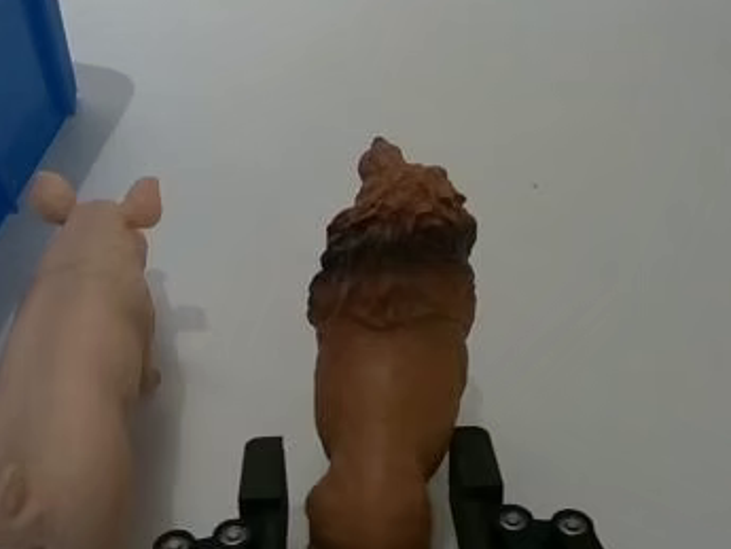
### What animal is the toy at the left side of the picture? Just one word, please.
Pig

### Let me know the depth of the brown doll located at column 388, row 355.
162 mm

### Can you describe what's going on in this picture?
Two toy animals, a brown lion and a pale pink pig, are on a plain white surface, seen from above and behind. The lion is between the two black fingers of a gripper, and the pig is to its left. Part of a blue container shows in the upper left corner.

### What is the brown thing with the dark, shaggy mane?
It is a toy lion.

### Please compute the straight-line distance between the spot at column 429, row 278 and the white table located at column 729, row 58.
222 mm

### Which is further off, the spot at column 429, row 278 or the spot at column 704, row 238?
The spot at column 704, row 238

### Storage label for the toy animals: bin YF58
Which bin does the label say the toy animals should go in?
The label says they should go in bin YF58.

